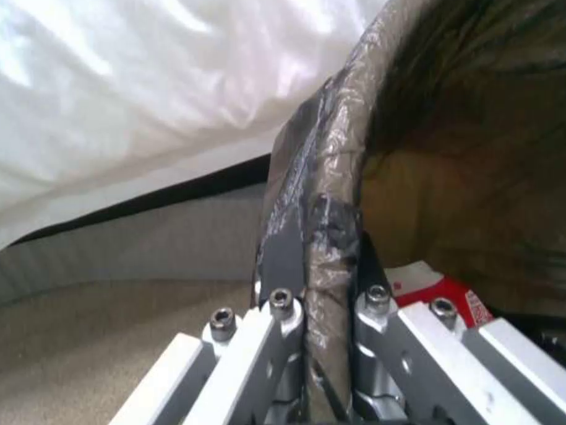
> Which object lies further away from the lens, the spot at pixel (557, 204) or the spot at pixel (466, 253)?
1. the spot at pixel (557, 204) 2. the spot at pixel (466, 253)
2. the spot at pixel (466, 253)
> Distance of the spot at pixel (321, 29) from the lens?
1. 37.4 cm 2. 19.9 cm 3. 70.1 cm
1. 37.4 cm
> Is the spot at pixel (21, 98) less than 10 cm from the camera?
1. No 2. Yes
1. No
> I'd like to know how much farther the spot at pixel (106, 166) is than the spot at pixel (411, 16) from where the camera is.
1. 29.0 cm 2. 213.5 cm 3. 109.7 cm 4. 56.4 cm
1. 29.0 cm
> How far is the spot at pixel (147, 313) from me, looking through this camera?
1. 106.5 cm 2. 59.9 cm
2. 59.9 cm
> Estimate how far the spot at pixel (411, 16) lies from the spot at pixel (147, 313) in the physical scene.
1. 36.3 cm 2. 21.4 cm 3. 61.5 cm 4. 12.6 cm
3. 61.5 cm
